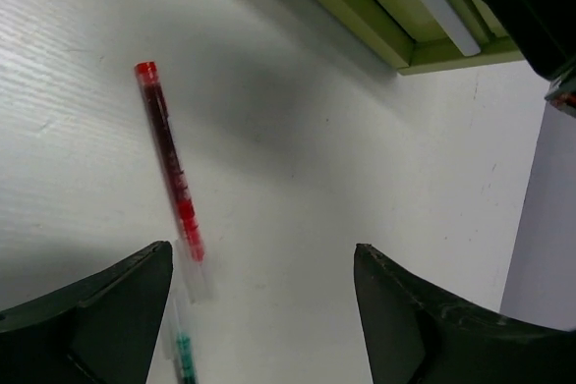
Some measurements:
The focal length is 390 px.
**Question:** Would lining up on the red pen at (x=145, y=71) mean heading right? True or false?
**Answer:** false

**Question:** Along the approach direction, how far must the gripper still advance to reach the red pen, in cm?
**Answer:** 9.4 cm

